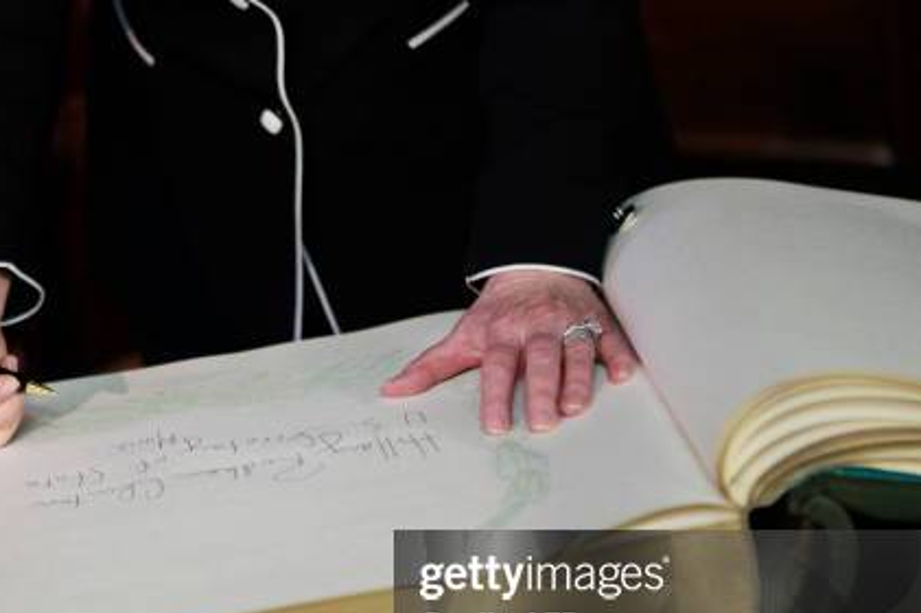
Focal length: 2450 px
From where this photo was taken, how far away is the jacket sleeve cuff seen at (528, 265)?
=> approximately 4.4 feet
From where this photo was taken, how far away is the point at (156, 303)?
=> approximately 5.5 feet
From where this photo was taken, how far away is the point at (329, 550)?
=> approximately 3.6 feet
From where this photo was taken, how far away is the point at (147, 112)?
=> approximately 5.3 feet
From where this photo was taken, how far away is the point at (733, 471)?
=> approximately 3.5 feet
